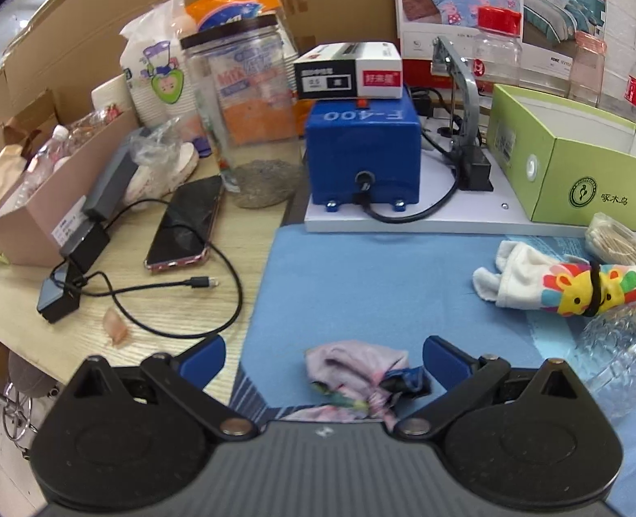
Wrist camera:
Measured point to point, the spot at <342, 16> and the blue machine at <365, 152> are twenty-nine centimetres apart.
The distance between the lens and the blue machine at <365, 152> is twenty-three centimetres.
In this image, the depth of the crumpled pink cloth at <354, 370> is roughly fifteen centimetres.
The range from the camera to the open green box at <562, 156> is eighteen centimetres.
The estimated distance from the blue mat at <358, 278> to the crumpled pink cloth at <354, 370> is nine centimetres.
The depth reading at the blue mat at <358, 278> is twenty-three centimetres.
